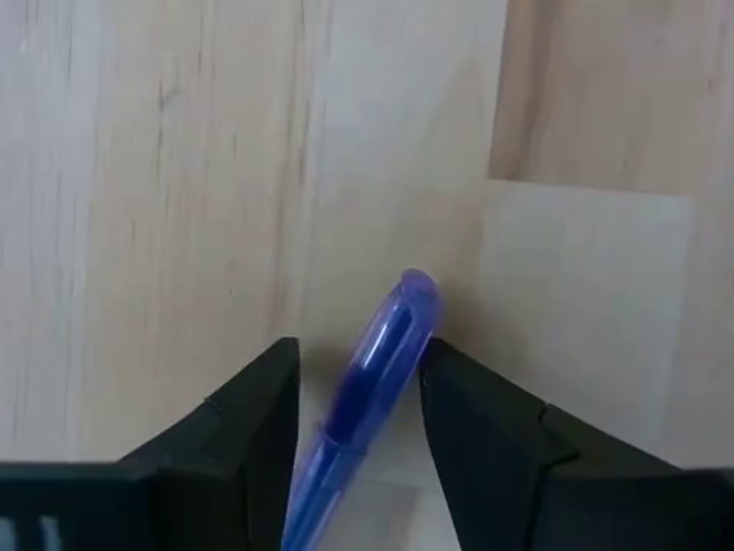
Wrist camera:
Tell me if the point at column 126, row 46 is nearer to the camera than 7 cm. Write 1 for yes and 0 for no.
0
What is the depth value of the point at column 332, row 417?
9.9 cm
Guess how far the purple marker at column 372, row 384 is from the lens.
9.6 cm
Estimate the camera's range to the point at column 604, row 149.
10.0 cm
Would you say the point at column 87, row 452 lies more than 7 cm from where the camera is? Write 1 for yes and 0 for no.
1
